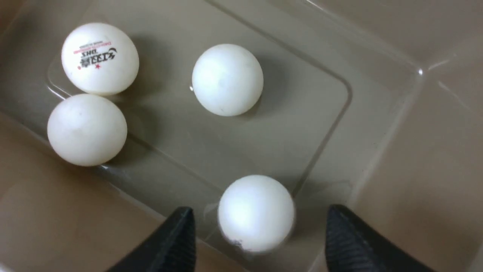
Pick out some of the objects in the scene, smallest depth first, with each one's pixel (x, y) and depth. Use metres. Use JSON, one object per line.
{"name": "white ping pong ball", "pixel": [256, 213], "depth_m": 0.167}
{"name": "white ping pong ball", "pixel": [83, 130], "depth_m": 0.178}
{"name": "white ping pong ball", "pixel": [99, 59], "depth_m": 0.179}
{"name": "white ping pong ball", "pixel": [227, 80], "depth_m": 0.183}

